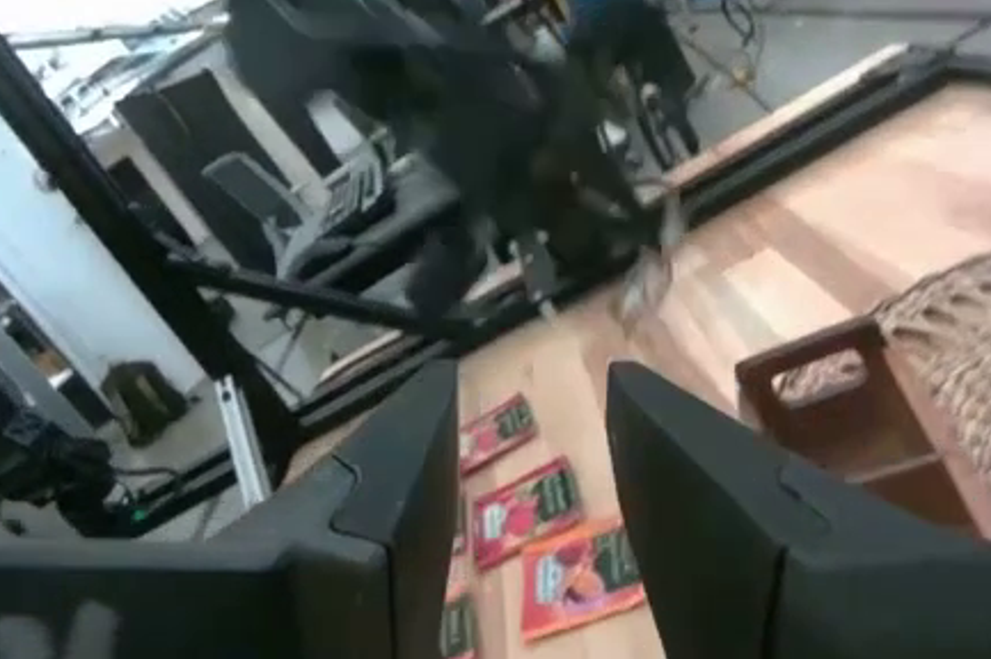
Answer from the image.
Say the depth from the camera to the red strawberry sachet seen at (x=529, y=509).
474 millimetres
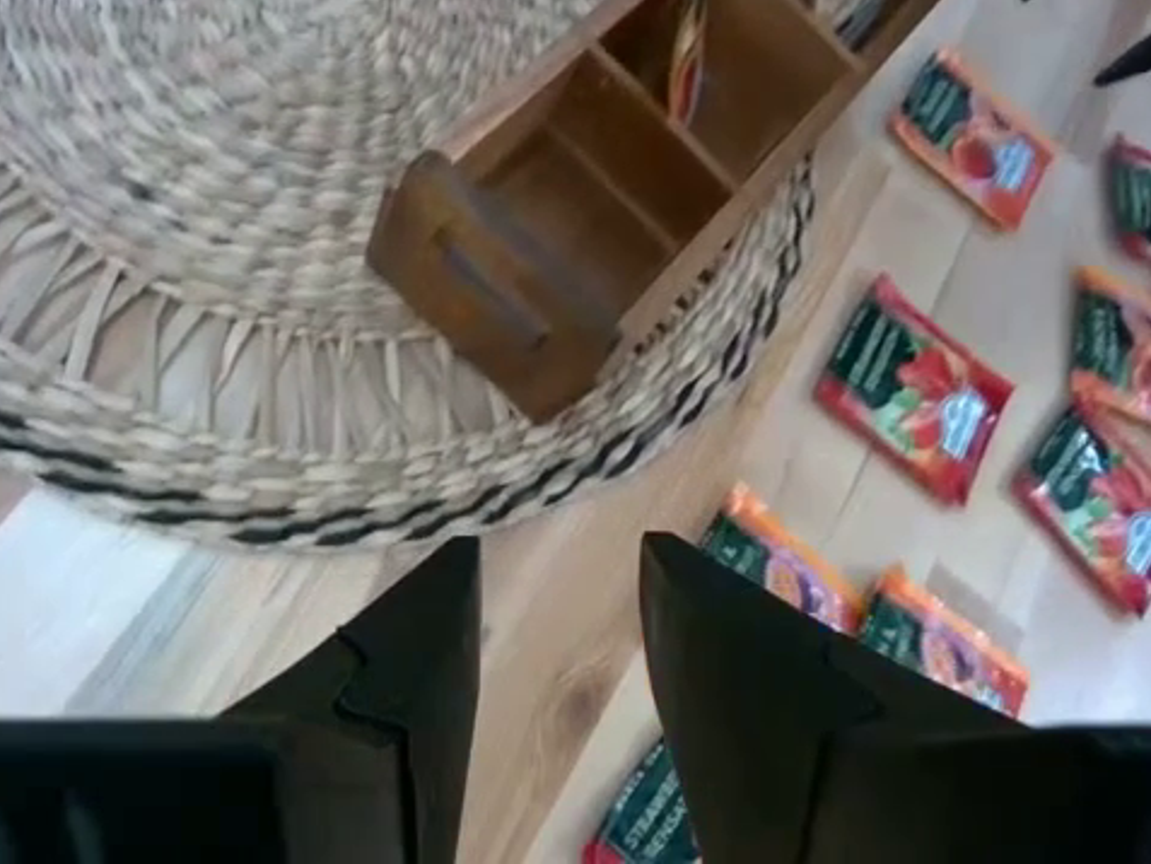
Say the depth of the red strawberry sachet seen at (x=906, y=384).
302 millimetres
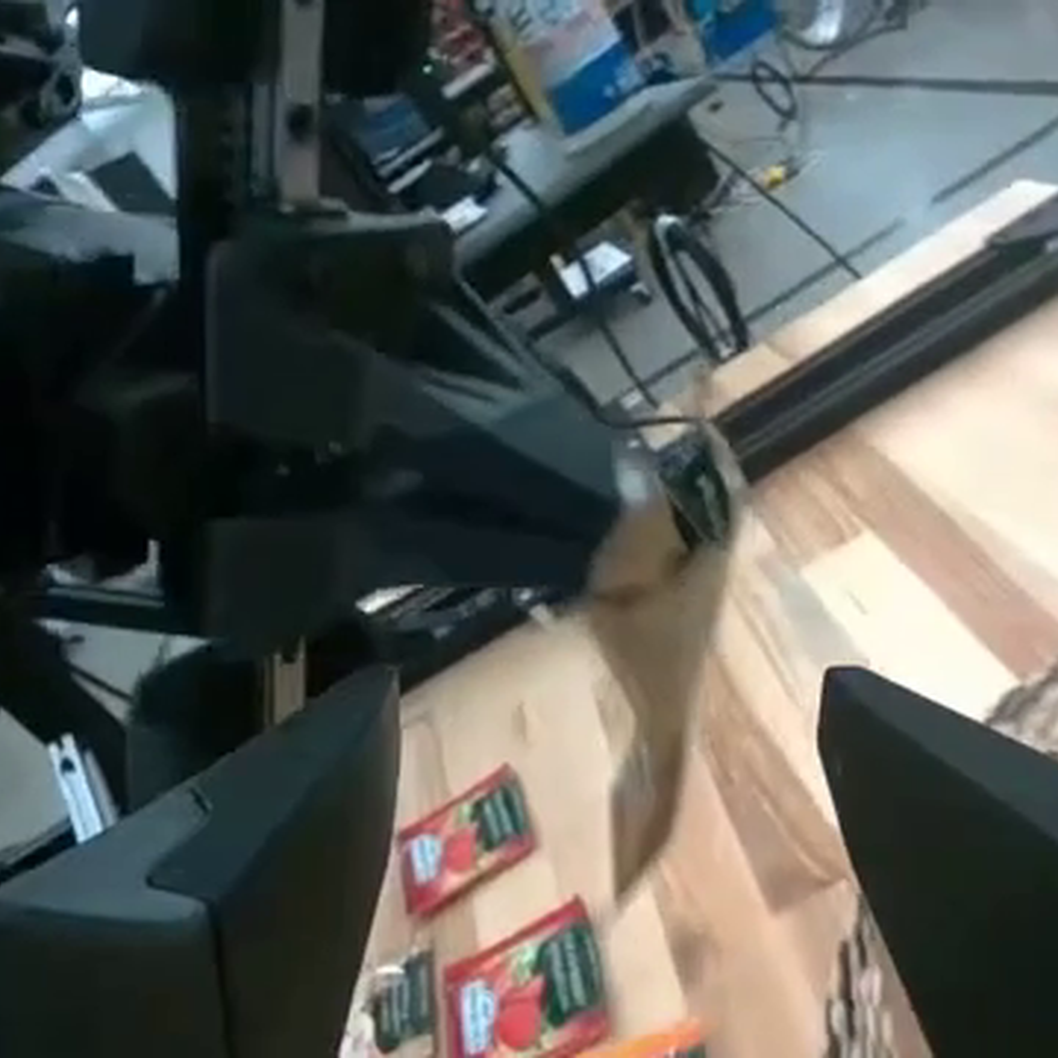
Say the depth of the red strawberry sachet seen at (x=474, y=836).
490 millimetres
